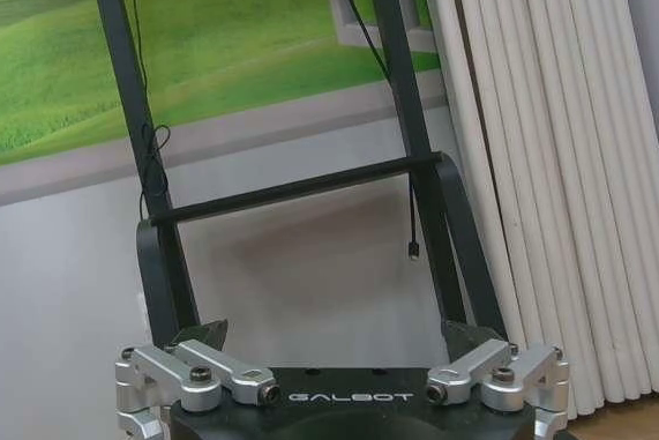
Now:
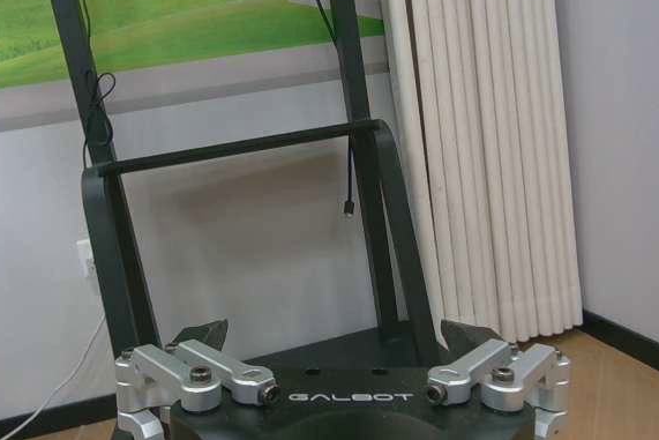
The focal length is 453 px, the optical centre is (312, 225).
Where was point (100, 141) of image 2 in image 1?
[156, 192]
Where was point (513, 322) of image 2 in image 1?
[617, 376]
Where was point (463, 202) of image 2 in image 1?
[543, 237]
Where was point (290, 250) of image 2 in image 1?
[352, 297]
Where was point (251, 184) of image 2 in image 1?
[308, 229]
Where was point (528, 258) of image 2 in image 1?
[627, 298]
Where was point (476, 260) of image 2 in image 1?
[564, 302]
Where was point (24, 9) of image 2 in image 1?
[92, 76]
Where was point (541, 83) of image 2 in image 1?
[623, 101]
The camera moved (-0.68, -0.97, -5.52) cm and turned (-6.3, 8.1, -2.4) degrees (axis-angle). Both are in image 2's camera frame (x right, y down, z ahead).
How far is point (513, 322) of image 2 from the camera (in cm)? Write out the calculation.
In image 1: (617, 376)
Lens distortion: small
Without the rotation = (617, 376) rotated by (6.3, -8.1, 2.4) degrees = (520, 323)
Disparity in x = 520 - 513 = 7 px, too small to triangulate
Depth ≈ 106.0 cm
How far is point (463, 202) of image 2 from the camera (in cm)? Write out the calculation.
In image 1: (543, 237)
Lens distortion: small
Without the rotation = (543, 237) rotated by (6.3, -8.1, 2.4) degrees = (468, 196)
Disparity in y = 196 - 202 = -6 px, too small to triangulate
Depth ≈ 99.2 cm
